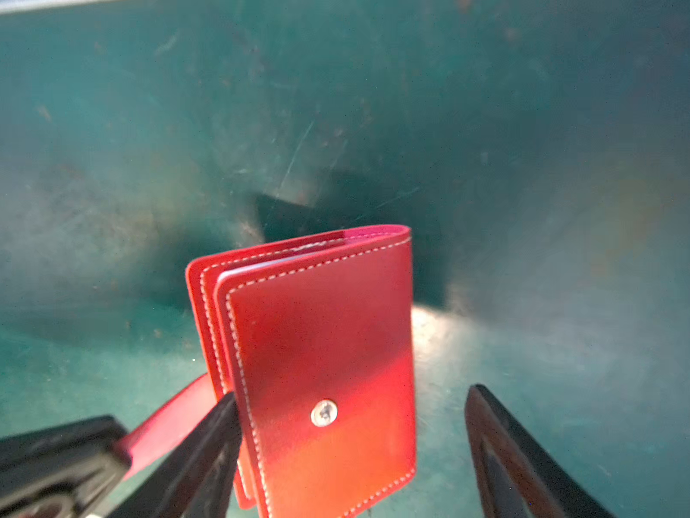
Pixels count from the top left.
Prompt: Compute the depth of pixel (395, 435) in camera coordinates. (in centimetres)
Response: 12.1cm

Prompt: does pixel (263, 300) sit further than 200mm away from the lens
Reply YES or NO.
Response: NO

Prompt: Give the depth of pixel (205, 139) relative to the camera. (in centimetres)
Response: 12.0cm

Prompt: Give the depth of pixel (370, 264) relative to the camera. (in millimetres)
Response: 101mm

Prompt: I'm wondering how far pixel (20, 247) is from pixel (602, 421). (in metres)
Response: 0.292m

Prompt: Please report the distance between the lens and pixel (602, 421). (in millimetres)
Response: 136mm

